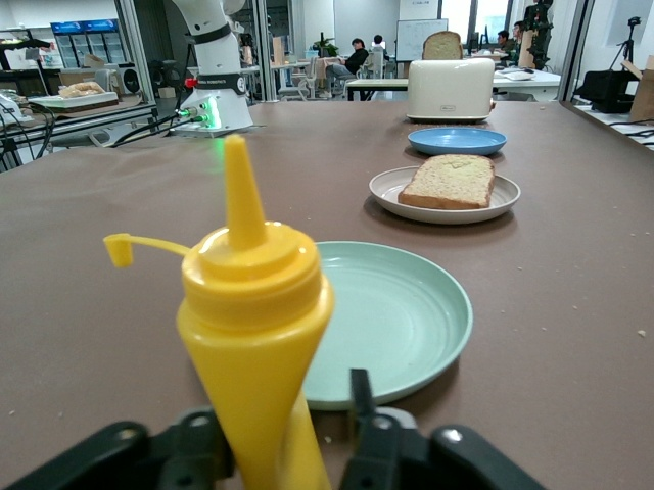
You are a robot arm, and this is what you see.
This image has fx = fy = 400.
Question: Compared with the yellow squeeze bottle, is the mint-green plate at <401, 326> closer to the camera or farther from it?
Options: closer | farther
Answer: farther

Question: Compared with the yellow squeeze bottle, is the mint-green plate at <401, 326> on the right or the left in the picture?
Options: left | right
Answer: right

